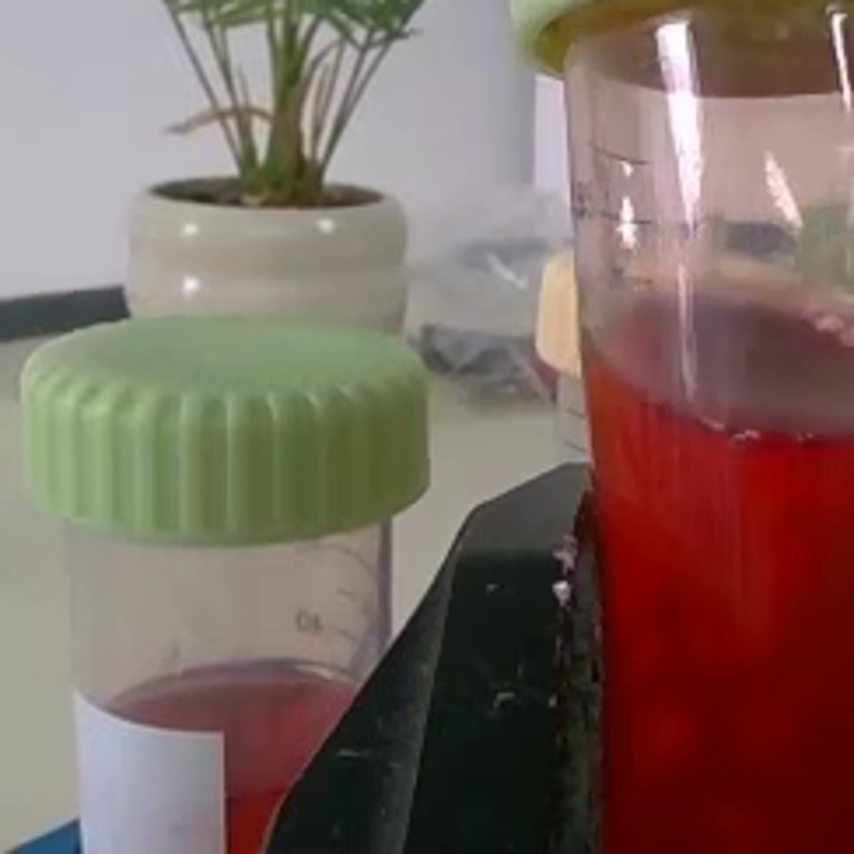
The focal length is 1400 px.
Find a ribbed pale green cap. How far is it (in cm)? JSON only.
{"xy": [180, 428], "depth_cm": 11.3}
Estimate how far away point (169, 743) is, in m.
0.12
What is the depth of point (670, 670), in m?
0.08
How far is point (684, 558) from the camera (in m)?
0.08
